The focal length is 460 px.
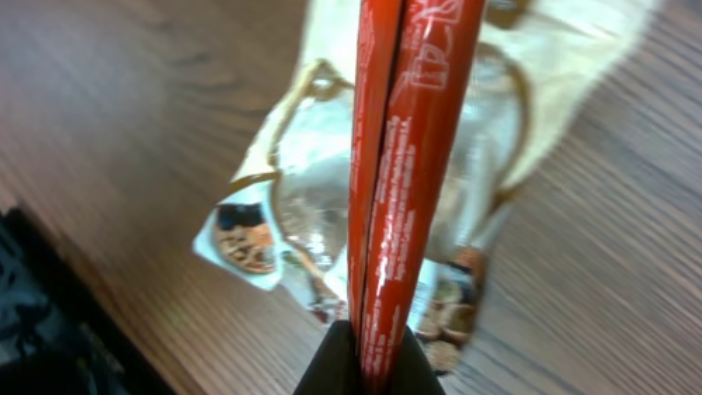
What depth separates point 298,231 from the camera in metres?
0.234

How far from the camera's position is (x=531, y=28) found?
18.1 centimetres

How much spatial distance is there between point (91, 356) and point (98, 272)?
0.196 feet

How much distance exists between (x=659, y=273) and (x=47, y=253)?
405mm

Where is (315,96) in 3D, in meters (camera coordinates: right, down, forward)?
(-0.018, -0.053, 0.236)

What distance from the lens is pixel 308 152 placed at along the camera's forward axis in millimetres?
238

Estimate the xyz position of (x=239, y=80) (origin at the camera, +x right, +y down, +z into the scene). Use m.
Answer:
(-0.067, -0.071, 0.277)

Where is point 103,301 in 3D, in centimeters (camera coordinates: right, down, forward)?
(-18.2, 7.6, 34.9)

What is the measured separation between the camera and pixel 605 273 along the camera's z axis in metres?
0.199

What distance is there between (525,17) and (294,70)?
13.0cm

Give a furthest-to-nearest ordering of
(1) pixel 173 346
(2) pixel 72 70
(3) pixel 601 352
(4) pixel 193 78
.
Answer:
(2) pixel 72 70 → (1) pixel 173 346 → (4) pixel 193 78 → (3) pixel 601 352

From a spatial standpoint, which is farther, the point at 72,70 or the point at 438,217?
the point at 72,70

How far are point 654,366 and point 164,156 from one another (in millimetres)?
299

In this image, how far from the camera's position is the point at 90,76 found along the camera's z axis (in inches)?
13.17

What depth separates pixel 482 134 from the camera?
0.654 ft

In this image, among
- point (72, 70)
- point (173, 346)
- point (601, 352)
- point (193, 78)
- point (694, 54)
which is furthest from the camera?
point (72, 70)

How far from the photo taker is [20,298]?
343 mm

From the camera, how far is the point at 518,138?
199mm

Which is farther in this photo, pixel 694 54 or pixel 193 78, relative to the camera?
pixel 193 78

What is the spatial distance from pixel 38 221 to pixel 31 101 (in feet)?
0.309

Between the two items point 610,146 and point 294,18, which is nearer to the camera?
point 610,146

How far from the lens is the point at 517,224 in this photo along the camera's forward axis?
0.213 m

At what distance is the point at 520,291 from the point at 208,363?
0.207 meters
